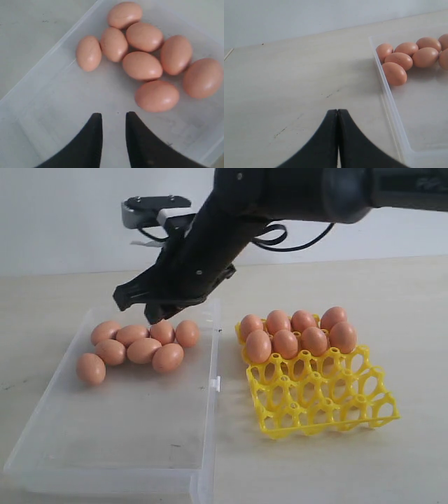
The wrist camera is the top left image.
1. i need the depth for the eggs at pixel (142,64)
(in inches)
approximately 9.2in
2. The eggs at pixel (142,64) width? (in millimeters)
approximately 54mm
